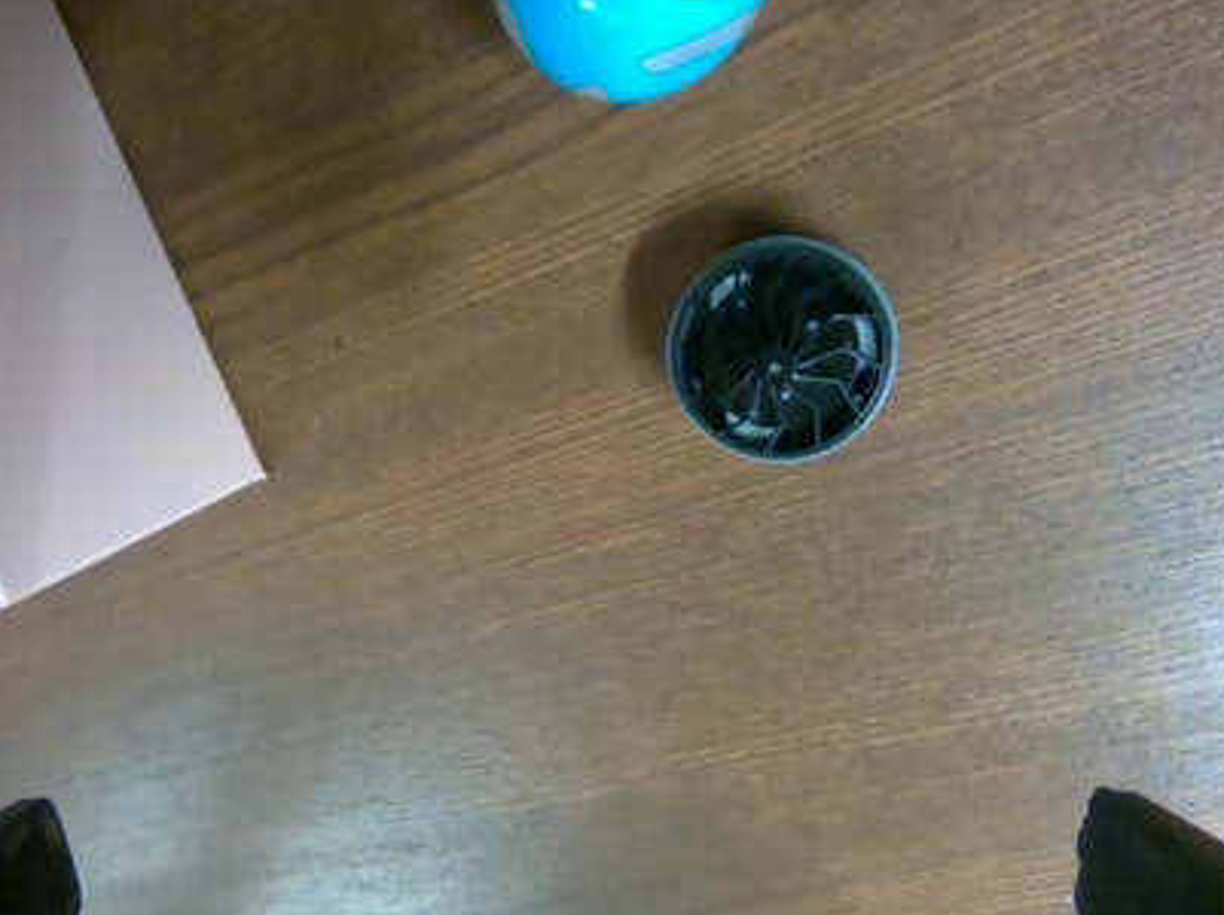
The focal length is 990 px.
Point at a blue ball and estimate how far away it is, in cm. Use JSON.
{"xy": [630, 16], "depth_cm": 19.2}
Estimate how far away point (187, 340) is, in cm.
29.7
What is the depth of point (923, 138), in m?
0.231
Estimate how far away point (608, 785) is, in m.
0.309
